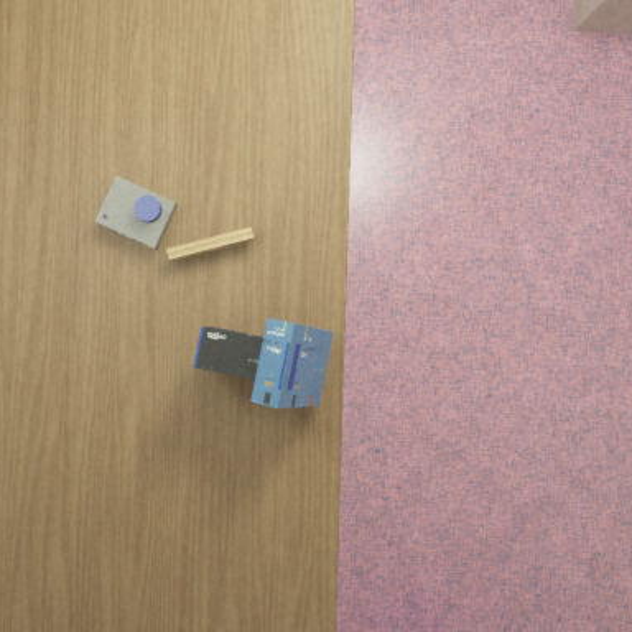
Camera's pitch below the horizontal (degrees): 86
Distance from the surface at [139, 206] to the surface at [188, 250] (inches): 3.7
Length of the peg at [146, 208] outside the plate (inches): 0.6
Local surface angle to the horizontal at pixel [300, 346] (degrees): 62
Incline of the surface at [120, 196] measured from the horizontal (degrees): 0
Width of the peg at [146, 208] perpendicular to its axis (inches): 1.5
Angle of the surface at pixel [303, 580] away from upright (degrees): 90
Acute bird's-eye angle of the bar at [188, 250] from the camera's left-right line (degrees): 15
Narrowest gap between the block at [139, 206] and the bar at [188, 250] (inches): 0.7
